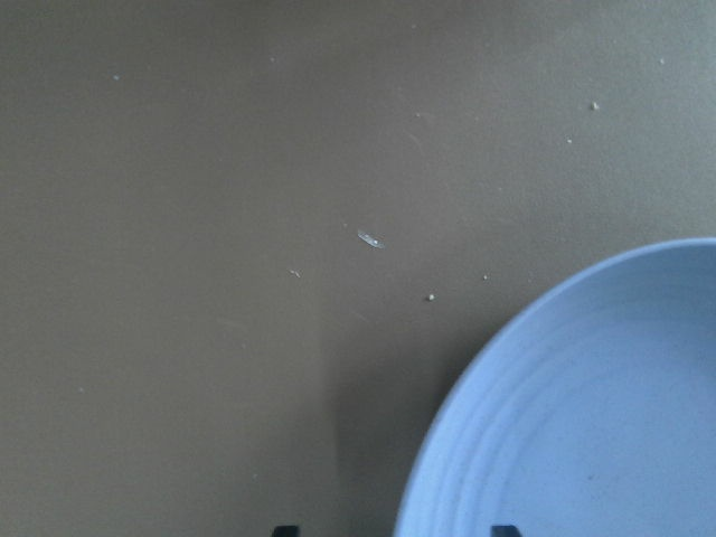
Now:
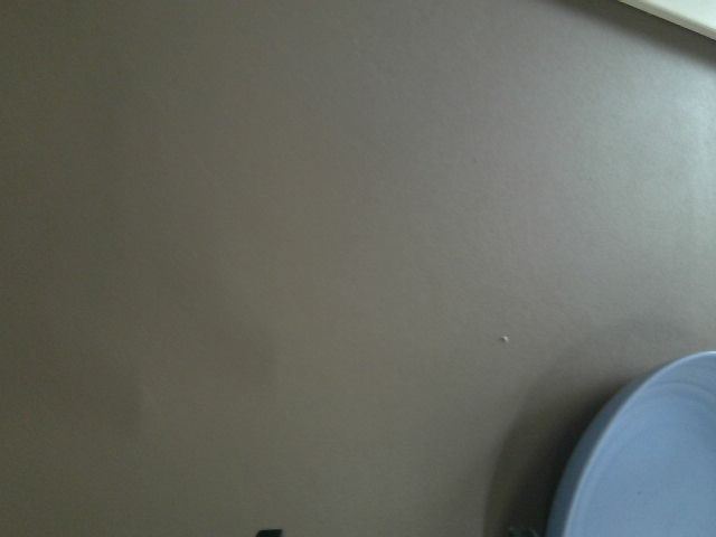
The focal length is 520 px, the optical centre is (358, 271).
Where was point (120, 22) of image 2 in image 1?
out of view
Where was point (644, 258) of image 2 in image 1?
out of view
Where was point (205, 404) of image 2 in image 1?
out of view
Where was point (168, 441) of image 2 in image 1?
out of view
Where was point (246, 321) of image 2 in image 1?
out of view
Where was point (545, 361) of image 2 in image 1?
out of view
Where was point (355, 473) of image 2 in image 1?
out of view
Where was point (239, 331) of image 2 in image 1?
out of view
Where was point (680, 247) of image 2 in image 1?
out of view
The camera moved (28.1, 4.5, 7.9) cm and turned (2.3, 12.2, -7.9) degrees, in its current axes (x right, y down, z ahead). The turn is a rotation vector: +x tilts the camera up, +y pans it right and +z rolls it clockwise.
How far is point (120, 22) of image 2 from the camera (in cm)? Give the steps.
Match in image 1: out of view, so can't triangulate
Depth ≈ 19.5 cm
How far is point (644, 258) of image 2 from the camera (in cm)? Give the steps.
Match in image 1: out of view, so can't triangulate
Depth ≈ 29.5 cm
